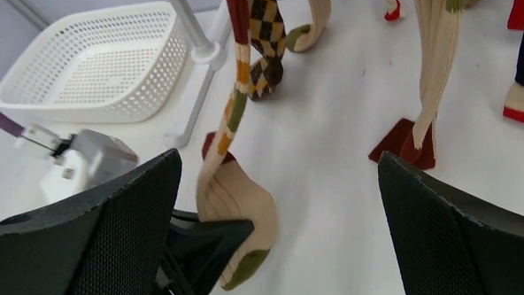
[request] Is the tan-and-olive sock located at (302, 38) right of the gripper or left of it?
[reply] right
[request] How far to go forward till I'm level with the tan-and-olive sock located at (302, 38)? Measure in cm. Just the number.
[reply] 36.7
